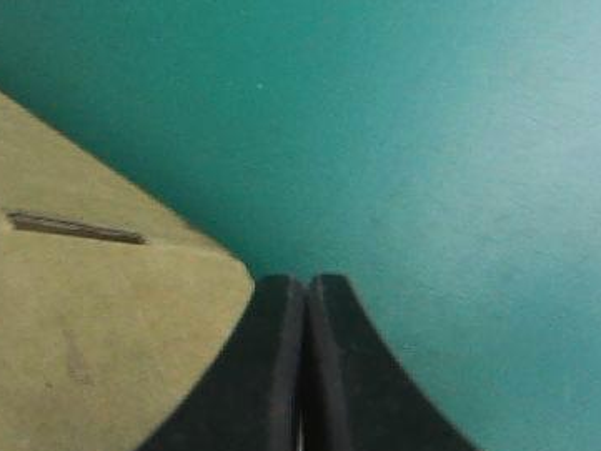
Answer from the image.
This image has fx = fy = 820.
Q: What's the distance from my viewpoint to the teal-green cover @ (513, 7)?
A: about 28.9 centimetres
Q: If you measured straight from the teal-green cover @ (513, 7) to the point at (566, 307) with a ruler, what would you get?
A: about 10.6 centimetres
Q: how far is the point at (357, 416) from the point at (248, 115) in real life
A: about 24.3 centimetres
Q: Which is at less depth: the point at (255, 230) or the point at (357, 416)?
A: the point at (357, 416)
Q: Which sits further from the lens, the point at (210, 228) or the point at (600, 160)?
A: the point at (210, 228)
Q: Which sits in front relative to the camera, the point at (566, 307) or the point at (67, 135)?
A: the point at (566, 307)
